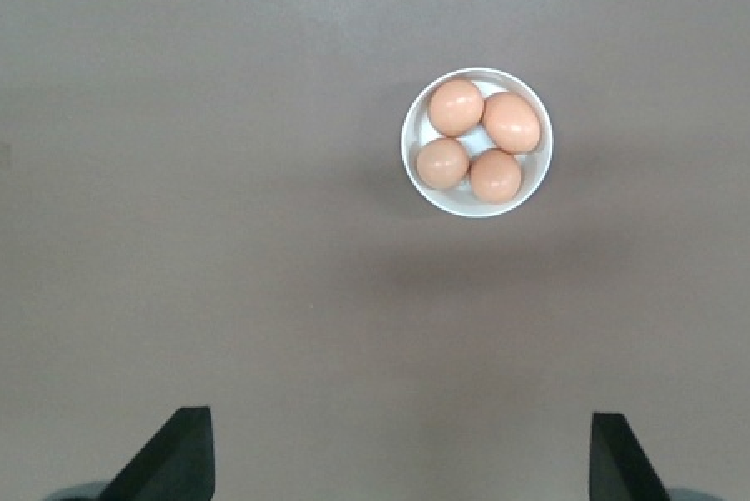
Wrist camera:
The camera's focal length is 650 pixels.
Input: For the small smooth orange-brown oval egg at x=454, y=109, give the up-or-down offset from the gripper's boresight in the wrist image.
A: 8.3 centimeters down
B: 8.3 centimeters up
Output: B: 8.3 centimeters up
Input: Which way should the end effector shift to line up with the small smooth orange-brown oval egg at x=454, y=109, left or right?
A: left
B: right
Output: B: right
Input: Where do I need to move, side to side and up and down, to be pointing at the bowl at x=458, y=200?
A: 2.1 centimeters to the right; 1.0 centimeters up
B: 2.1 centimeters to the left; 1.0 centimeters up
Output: A: 2.1 centimeters to the right; 1.0 centimeters up
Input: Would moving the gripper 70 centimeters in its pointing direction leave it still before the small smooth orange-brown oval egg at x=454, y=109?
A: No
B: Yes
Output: A: No
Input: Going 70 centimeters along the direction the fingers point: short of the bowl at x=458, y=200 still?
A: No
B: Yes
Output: A: No
